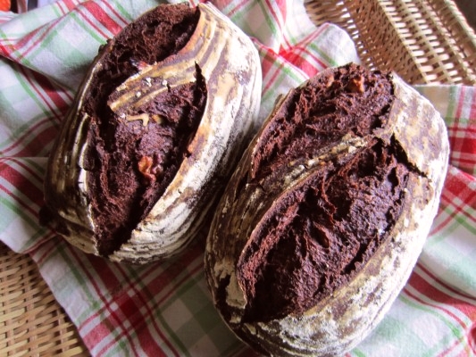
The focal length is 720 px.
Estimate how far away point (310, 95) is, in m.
0.55
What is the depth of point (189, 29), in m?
0.58
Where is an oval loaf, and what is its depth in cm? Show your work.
Location: (153, 134)
Opposite edges: (88, 252), (221, 14)
Apparent size = sqrt((221 - 88)^2 + (252 - 14)^2) = 273 px
Physical size ≈ 21.0 cm
Depth = focal length * physical size / apparent size = 720 * 21.0 / 273 = 55.4 cm
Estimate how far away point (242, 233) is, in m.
0.51
